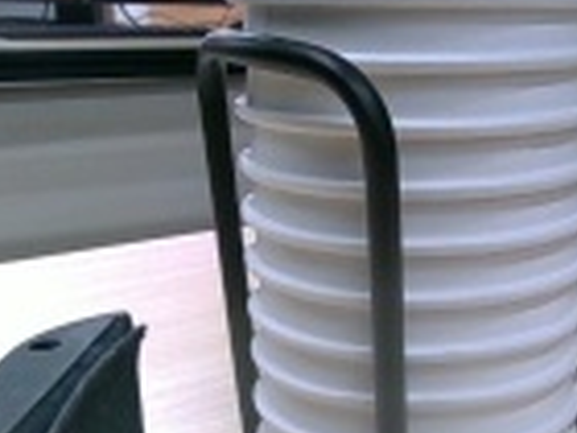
- From the camera's point of view, is pixel <175, 228> or pixel <294, 389> farther away?
- pixel <175, 228>
- From the camera's point of view, is pixel <109, 6> or pixel <381, 410> farther away?
- pixel <109, 6>
- How far would I have to move to get from pixel <381, 410> to pixel <393, 72> in a straight line?
- 2.8 inches
- What depth would a depth sensor at the camera report for pixel <405, 278>?
- 7.4 inches
- Depth reading at pixel <541, 241>?
- 7.5 inches
